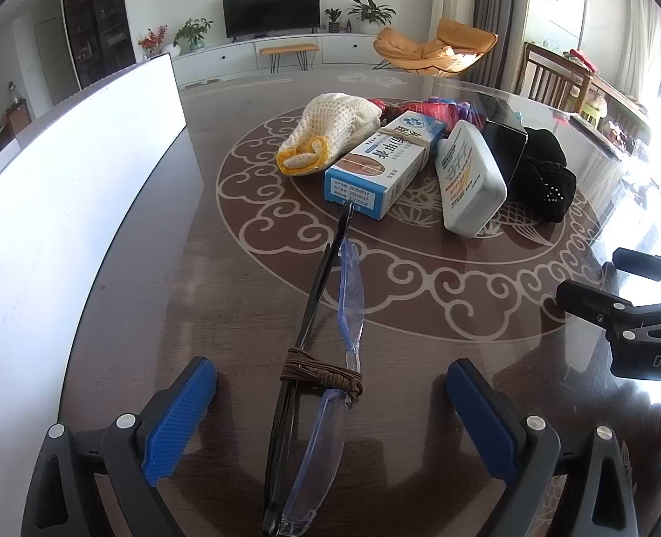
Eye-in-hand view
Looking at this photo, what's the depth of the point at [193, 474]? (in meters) approximately 0.081m
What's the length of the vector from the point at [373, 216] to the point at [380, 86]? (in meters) approximately 0.311m
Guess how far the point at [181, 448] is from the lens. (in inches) approximately 2.7in
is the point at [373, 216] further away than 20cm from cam nope
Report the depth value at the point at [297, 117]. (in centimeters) approximately 27.0cm
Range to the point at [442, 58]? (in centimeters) approximately 130.2cm
